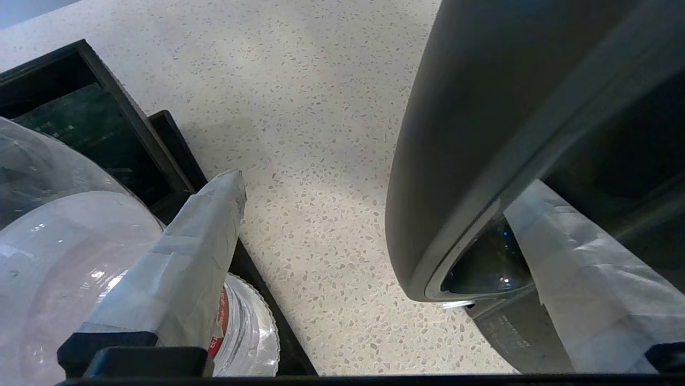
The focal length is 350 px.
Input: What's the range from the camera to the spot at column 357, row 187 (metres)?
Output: Looks like 0.264 m.
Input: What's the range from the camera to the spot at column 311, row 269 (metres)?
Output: Looks like 0.234 m.
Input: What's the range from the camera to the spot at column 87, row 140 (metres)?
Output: Looks like 0.197 m.
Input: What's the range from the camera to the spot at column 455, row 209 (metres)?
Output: Looks like 0.082 m.
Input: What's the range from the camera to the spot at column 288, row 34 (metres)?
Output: Looks like 0.359 m.
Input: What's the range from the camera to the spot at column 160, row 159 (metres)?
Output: Looks like 0.195 m.
